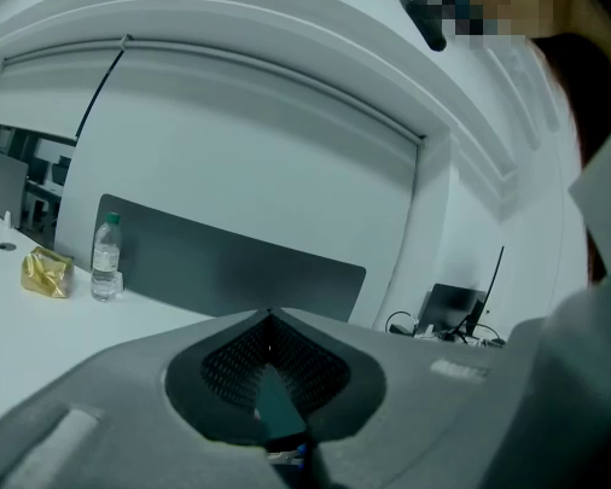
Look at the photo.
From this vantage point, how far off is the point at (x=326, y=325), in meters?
0.097 m
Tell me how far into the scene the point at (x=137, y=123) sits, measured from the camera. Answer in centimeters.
46.6 cm
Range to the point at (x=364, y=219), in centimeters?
88.6 cm
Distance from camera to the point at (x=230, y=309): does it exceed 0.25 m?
yes
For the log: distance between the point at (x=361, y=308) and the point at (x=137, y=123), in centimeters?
141.3 cm
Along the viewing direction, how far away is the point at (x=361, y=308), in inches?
38.2 in
